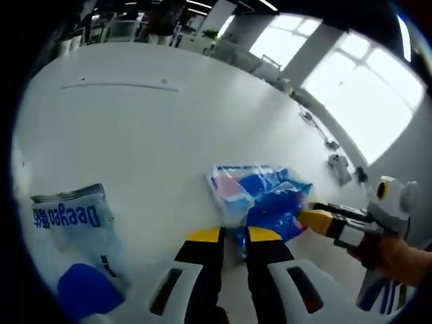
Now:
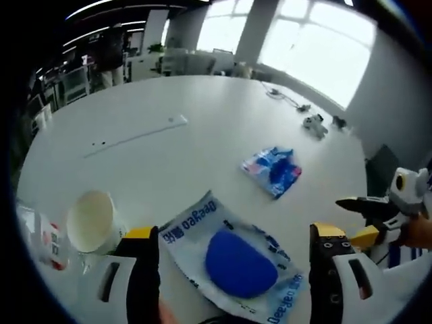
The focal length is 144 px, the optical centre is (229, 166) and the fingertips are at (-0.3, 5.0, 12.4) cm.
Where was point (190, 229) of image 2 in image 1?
[54, 227]
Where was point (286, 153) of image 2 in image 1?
[300, 186]
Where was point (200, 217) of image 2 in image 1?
[68, 220]
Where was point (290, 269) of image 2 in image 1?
out of view
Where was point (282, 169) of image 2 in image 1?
[282, 209]
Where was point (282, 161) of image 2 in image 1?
[288, 196]
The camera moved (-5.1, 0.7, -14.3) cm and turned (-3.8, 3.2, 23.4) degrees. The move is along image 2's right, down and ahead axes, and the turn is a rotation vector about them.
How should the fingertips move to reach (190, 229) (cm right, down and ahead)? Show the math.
Same point in image 1: (54, 227)
Lens distortion: too large to triangulate
Depth by eye ~ 17.4 cm
Right of the camera ~ -5.3 cm
Down from the camera ~ 8.4 cm
Offset = (right, down, depth) - fingertips = (-5.3, 8.4, 17.4) - (-0.3, 5.0, 12.4) = (-5.0, 3.4, 5.0) cm
Between the fingers? no
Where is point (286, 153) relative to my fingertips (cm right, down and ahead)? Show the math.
Same point in image 1: (300, 186)
Lens distortion: small
With the camera's turn undone = (300, 186) rotated by (3.8, -3.2, -23.4) degrees = (291, 149)
Shift in x = 291 - 286 = 5 px, too small to triangulate
Depth by eye ~ 32.6 cm
Right of the camera ~ 13.6 cm
Down from the camera ~ -3.2 cm
Offset = (right, down, depth) - fingertips = (13.6, -3.2, 32.6) - (-0.3, 5.0, 12.4) = (13.9, -8.2, 20.2) cm
Between the fingers? no
